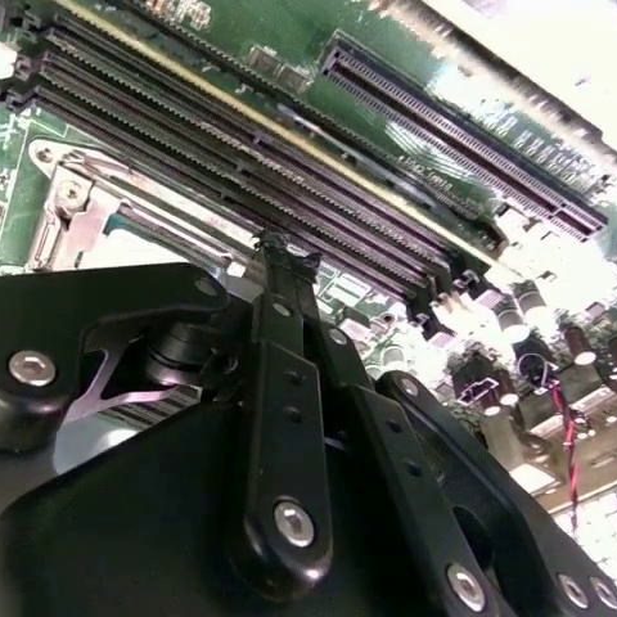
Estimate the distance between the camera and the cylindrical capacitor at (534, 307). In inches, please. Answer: Depth: 6.3 inches.
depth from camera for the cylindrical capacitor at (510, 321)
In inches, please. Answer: Its depth is about 6.6 inches.
